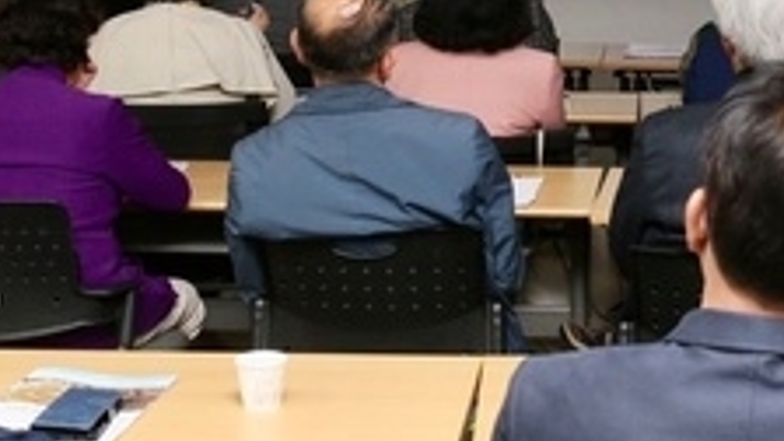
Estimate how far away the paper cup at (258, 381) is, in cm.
236.9
